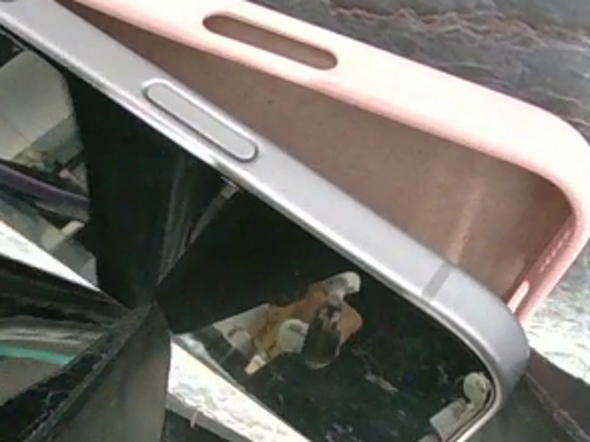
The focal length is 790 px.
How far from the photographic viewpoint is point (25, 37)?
0.106 meters

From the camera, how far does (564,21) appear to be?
0.112 metres

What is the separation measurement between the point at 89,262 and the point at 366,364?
5.9cm

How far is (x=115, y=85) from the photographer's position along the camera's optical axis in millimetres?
103

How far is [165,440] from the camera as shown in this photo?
221 millimetres

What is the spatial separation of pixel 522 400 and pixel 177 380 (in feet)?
0.390

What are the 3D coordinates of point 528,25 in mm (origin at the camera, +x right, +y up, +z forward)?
(35, 29, 114)

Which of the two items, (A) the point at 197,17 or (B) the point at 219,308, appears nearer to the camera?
(A) the point at 197,17

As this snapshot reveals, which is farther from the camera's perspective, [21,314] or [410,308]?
[21,314]

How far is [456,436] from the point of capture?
0.117m

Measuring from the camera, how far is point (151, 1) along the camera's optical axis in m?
0.110

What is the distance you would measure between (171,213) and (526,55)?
0.193 ft

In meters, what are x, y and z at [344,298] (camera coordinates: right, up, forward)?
(0.007, -0.011, 0.109)

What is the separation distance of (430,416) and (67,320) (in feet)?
0.220

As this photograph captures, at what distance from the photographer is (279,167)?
0.101 meters

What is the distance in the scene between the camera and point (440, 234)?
0.126 m

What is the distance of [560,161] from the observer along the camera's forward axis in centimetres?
10.8

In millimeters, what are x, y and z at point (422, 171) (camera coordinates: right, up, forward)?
(19, 7, 119)

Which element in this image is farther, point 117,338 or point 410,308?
point 117,338
